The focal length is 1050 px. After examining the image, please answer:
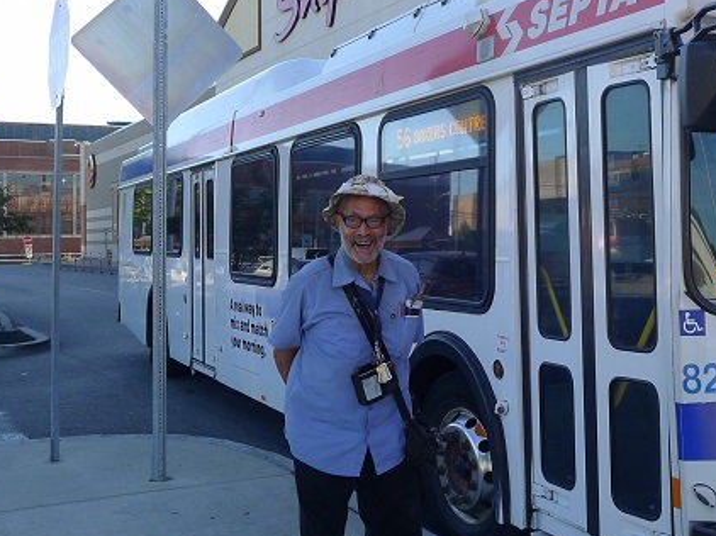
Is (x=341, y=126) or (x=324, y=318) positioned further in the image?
(x=341, y=126)

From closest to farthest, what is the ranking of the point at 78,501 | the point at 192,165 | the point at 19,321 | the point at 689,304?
the point at 689,304 < the point at 78,501 < the point at 192,165 < the point at 19,321

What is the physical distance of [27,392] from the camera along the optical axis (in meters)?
12.4

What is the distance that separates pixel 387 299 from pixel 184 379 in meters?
9.52

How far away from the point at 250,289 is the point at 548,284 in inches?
172

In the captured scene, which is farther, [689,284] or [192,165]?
[192,165]

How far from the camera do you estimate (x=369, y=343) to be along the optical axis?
3.86m

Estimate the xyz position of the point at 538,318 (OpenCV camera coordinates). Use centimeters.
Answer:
(85, 23, 485)

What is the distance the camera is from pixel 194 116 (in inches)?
441

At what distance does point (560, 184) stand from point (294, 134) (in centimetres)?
351

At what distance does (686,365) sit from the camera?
3.83 m

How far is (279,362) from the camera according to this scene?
4.02m

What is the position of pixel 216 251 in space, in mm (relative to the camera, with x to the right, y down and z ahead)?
(-1275, -154, 9694)

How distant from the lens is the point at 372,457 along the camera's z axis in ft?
12.7

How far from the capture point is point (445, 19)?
5.80 meters

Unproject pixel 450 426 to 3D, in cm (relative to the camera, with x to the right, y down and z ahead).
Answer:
(50, 85, 563)

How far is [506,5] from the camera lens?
507cm

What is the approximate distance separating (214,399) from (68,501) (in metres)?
4.72

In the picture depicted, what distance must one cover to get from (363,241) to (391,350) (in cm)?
42

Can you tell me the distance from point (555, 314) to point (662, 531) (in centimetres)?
112

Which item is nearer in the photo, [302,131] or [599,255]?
[599,255]

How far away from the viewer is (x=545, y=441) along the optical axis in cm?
482

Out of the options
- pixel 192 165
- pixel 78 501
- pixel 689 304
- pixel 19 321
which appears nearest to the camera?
pixel 689 304
